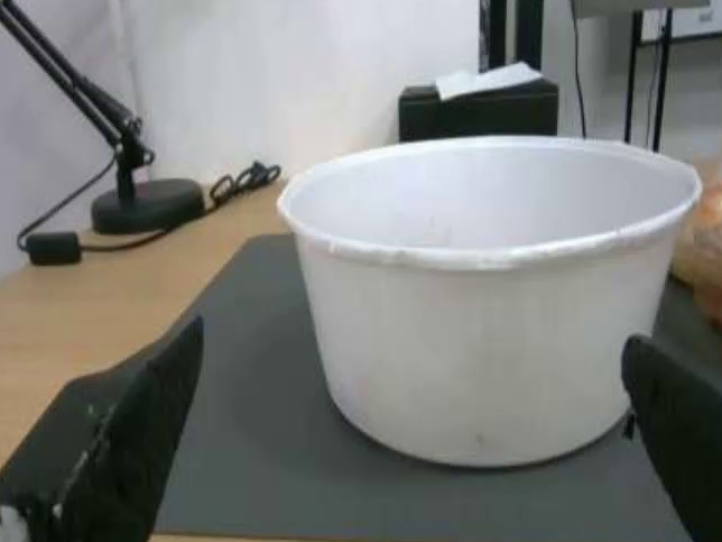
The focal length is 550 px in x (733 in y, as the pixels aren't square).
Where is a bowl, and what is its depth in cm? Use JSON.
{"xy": [492, 305], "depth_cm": 22.5}
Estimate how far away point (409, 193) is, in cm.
41.9
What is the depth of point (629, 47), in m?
2.574
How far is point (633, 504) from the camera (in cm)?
25.0
